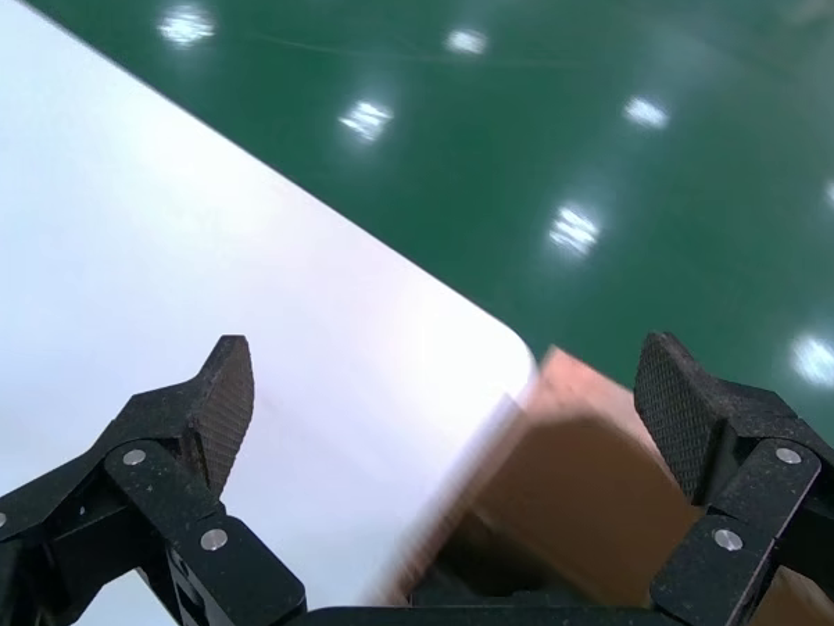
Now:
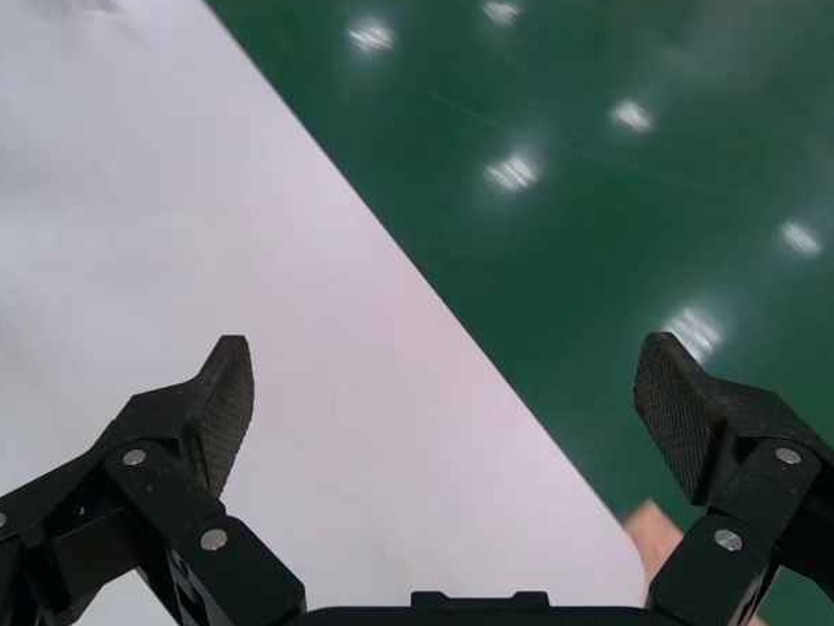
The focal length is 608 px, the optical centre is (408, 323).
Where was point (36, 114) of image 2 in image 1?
out of view
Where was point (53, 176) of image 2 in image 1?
out of view
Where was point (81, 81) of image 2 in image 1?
out of view
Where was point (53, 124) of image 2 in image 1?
out of view
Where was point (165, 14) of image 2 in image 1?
out of view
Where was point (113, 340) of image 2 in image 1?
out of view
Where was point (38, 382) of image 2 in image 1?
out of view
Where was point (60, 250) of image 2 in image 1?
out of view
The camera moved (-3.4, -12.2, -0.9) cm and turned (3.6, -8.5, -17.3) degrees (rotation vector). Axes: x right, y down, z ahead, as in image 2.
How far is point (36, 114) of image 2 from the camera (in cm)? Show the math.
In image 1: out of view, so can't triangulate
Depth by eye ≈ 65.9 cm
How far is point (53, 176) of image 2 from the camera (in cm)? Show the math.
In image 1: out of view, so can't triangulate
Depth by eye ≈ 62.6 cm
